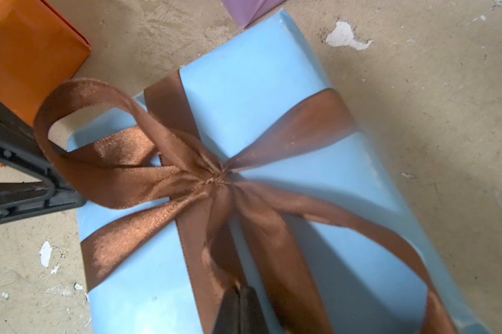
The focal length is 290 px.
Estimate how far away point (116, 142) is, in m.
0.13
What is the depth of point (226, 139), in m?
0.12
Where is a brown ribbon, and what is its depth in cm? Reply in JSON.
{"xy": [107, 169], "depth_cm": 12.8}
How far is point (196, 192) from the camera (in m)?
0.12
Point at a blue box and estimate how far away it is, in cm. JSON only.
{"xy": [257, 76], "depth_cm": 12.8}
